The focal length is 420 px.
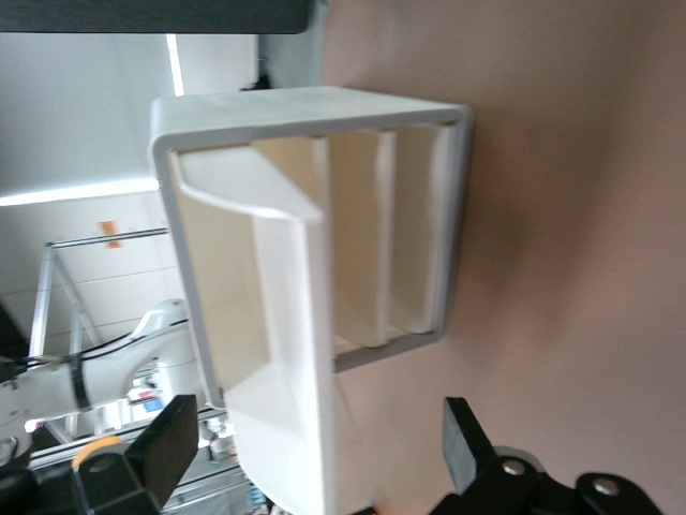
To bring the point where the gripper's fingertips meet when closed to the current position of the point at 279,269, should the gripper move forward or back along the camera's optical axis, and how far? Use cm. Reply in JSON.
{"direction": "forward", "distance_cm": 14.6}

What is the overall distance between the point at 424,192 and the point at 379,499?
71.2 centimetres

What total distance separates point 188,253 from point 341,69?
46.5 cm

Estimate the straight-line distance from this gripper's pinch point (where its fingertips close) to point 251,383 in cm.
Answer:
29.8

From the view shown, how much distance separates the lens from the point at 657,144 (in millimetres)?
255

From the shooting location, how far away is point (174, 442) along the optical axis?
0.430 ft

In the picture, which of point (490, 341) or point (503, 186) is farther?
point (490, 341)

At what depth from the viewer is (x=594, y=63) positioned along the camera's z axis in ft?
0.930

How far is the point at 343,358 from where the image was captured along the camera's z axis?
0.473 meters

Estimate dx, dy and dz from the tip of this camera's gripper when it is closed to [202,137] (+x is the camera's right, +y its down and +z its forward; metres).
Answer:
(-0.099, -0.156, 0.150)

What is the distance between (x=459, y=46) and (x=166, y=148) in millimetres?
292

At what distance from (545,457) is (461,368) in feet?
0.434

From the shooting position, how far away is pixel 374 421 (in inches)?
32.42

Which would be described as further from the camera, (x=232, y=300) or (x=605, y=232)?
(x=232, y=300)

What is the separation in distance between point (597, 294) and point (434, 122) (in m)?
0.212

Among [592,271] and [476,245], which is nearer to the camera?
[592,271]

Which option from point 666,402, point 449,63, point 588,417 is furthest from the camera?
point 449,63

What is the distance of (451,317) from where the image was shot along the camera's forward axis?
1.650 ft

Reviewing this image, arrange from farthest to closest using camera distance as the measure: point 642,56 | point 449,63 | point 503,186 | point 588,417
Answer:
point 449,63 > point 503,186 > point 588,417 > point 642,56

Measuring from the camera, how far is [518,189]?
368 millimetres

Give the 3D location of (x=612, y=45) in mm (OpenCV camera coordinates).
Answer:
(175, -142, 270)

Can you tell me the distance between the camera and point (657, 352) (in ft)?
0.910

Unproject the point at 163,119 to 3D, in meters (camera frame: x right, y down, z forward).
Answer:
(-0.162, -0.126, 0.365)

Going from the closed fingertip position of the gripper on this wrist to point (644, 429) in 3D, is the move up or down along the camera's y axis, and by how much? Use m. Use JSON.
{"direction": "down", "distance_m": 0.058}

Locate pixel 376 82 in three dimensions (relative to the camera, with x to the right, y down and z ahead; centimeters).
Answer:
(4.2, -24.9, 57.3)

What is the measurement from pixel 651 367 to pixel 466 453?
24.3 centimetres

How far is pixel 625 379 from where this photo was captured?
0.302m
